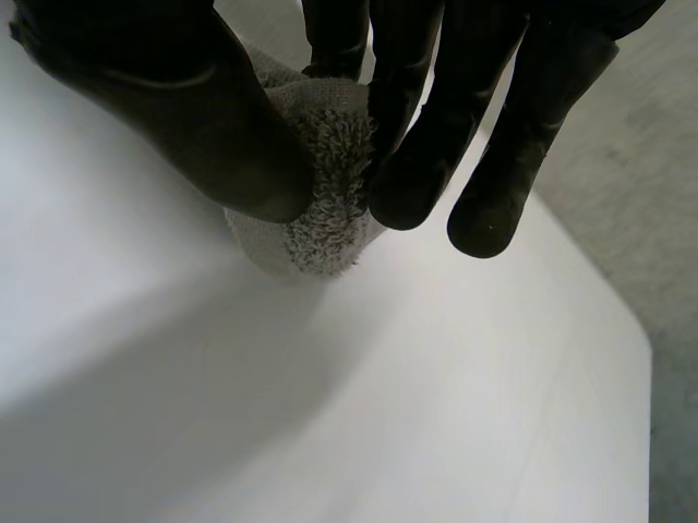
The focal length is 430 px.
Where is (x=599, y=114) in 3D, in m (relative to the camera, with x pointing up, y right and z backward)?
(0.181, 0.321, -0.539)

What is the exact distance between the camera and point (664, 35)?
464 mm

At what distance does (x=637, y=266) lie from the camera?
22.60 inches

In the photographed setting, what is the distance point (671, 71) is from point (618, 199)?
0.157 m

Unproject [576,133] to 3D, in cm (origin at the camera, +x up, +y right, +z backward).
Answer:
(16.4, 30.4, -56.1)

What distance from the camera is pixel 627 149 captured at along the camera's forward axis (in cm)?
53.5

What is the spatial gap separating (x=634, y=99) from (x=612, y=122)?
0.108 feet

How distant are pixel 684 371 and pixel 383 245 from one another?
1.741ft

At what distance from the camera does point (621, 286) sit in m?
0.594

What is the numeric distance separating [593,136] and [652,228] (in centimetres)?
14.1

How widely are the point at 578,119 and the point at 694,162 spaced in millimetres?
138

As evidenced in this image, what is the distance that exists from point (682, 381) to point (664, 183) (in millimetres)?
283

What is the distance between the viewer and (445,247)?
38.8cm

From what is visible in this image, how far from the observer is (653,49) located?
0.474 metres

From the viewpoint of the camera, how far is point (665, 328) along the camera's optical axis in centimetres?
58.1

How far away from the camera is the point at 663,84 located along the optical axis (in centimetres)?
48.3

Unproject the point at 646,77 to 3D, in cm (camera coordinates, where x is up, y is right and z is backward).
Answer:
(20.8, 34.7, -49.1)

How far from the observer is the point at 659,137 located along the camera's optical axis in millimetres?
511
